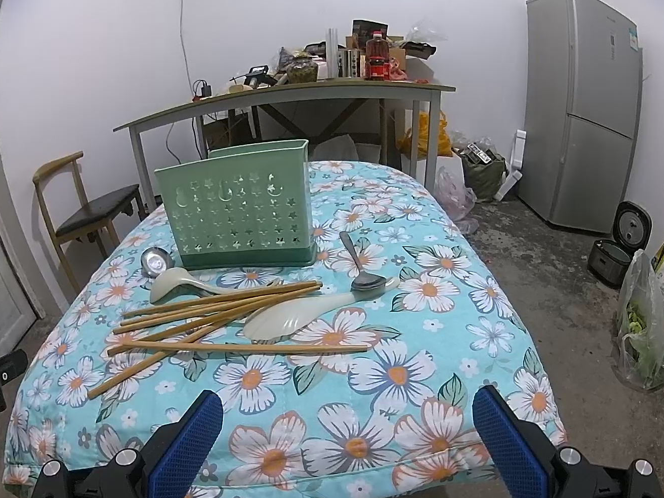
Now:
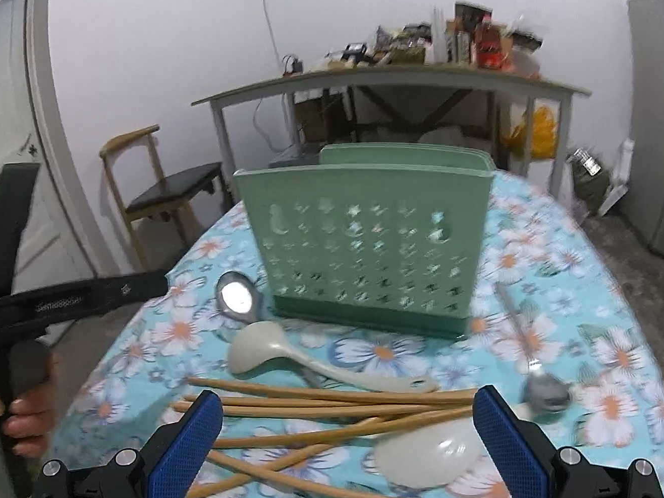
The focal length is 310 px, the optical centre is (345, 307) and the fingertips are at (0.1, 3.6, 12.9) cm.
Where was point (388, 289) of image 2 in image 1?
[252, 235]
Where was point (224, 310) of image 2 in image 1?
[147, 272]
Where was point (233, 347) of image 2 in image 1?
[153, 286]
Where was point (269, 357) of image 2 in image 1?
[175, 285]
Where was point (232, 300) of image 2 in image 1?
[153, 264]
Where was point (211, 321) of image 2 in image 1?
[139, 281]
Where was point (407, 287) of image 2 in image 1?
[263, 231]
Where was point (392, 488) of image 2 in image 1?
[254, 343]
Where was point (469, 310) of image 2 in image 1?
[311, 244]
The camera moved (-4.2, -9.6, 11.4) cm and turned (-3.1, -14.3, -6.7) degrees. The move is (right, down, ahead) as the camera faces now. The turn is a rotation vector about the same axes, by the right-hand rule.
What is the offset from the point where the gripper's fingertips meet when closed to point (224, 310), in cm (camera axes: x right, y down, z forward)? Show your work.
In image 1: (147, 272)
Lens distortion: too large to triangulate
Depth ≈ 29.7 cm
Right of the camera ≈ -12.2 cm
Down from the camera ≈ 0.3 cm
From the fingertips = (right, down, depth) - fingertips = (-12.2, 0.3, 29.7) - (0.1, 3.6, 12.9) = (-12.3, -3.3, 16.8) cm
Between the fingers? no
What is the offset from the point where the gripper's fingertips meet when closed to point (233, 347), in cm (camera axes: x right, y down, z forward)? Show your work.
In image 1: (153, 286)
Lens distortion: too large to triangulate
Depth ≈ 24.0 cm
Right of the camera ≈ -9.1 cm
Down from the camera ≈ 3.3 cm
From the fingertips = (right, down, depth) - fingertips = (-9.1, 3.3, 24.0) - (0.1, 3.6, 12.9) = (-9.2, -0.3, 11.1) cm
Between the fingers? no
